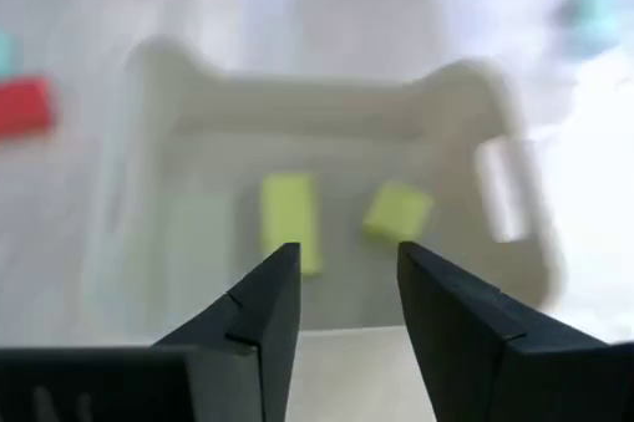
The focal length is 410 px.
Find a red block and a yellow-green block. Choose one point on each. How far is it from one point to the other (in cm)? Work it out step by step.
Red block: pixel (3, 110), depth ≈ 22.9 cm
Yellow-green block: pixel (288, 187), depth ≈ 23.1 cm
Gap in the image plane ≈ 16.9 cm
Depth gap = 23.1 − 22.9 = 0.2 cm
Straight-line distance = √(gap in the image plane² + depth gap²) = √(16.9² + 0.2²) = 16.9 cm
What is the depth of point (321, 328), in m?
0.226
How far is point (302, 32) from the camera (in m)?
0.310
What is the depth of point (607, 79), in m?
0.350
